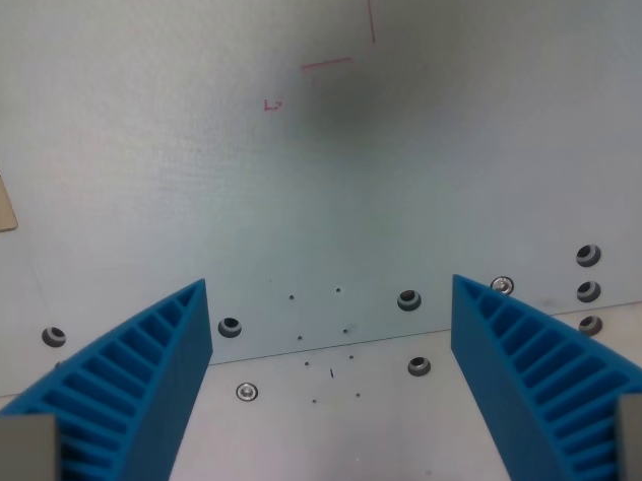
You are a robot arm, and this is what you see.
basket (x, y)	Not in this picture
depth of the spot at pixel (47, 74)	399 millimetres
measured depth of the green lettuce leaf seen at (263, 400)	No green lettuce leaf visible
